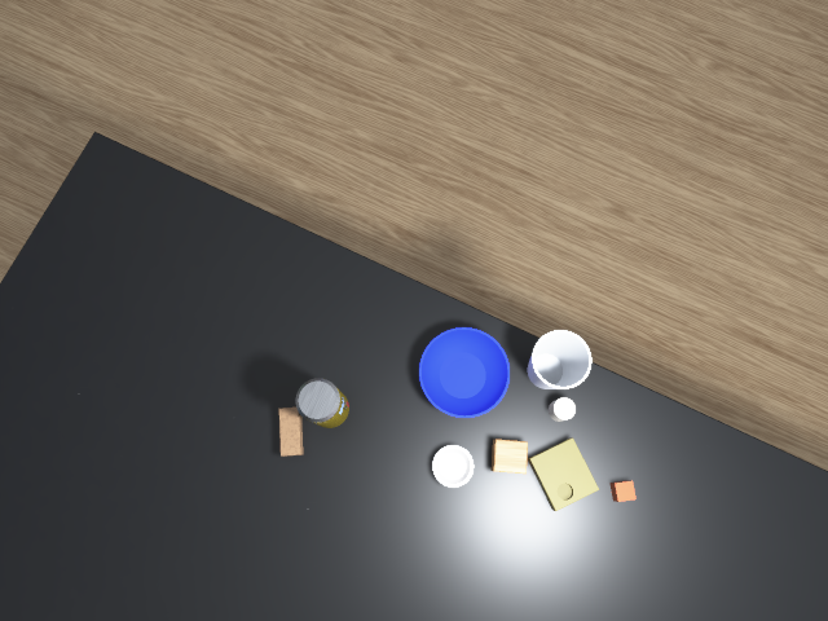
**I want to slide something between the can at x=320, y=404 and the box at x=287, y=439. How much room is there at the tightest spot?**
13 millimeters

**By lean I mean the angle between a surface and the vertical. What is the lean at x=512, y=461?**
90°

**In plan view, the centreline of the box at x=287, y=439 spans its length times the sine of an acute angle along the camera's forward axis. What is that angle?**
86°

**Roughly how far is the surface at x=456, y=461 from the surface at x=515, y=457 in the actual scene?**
82 millimeters

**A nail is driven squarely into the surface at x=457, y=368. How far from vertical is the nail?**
0°

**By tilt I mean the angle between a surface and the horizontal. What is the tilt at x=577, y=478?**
1°

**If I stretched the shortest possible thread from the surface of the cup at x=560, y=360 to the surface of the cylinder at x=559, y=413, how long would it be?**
13 millimeters

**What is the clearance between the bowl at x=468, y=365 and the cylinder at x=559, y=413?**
65 millimeters

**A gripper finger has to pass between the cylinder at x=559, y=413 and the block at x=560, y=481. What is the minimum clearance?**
24 millimeters

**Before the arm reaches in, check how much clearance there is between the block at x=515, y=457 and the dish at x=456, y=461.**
25 millimeters

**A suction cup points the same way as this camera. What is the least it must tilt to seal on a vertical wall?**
78°

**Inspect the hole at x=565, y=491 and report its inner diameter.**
21 millimeters

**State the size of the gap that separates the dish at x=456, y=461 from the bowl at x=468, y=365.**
41 millimeters

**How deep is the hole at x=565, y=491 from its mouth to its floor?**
10 millimeters

